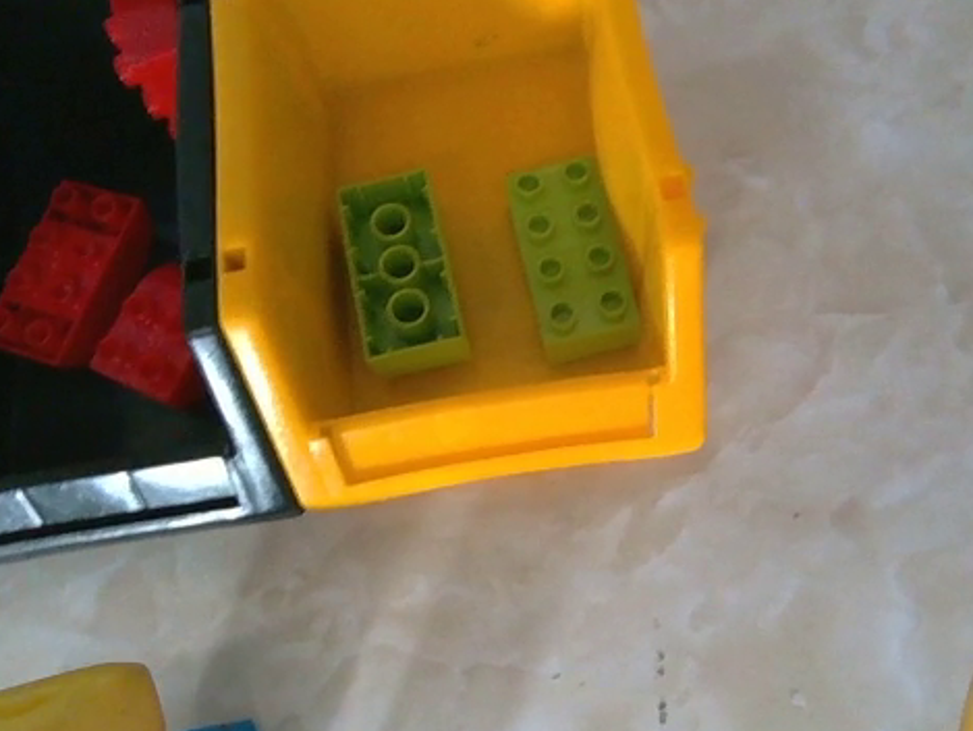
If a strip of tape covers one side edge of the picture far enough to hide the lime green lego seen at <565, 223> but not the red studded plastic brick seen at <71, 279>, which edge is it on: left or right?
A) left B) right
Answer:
B) right
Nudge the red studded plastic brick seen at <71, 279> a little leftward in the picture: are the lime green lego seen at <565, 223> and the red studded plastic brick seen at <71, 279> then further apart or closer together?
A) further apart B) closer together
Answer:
A) further apart
